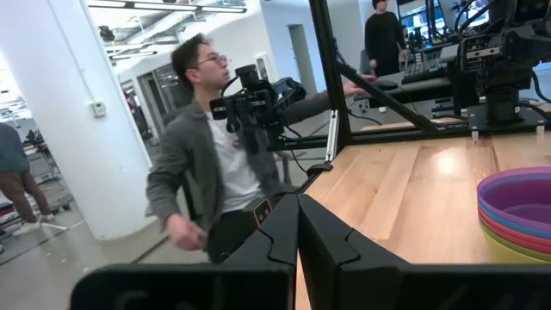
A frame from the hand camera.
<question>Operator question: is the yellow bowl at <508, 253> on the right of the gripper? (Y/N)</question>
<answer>Y</answer>
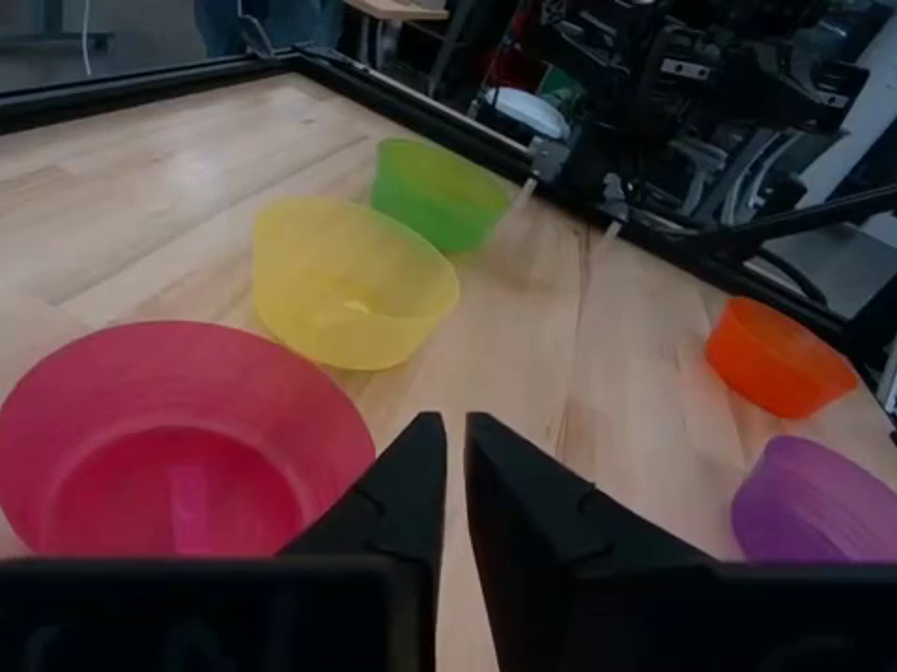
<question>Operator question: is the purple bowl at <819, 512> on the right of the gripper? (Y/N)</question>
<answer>Y</answer>
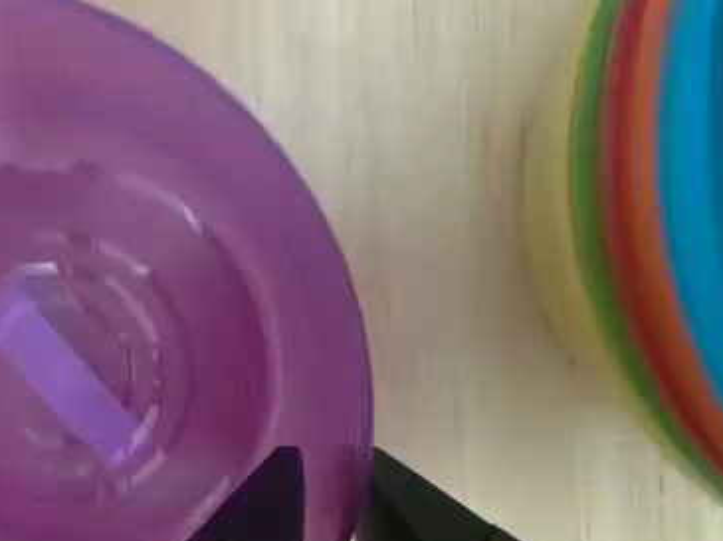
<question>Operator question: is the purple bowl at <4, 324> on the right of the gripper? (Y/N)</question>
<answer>N</answer>
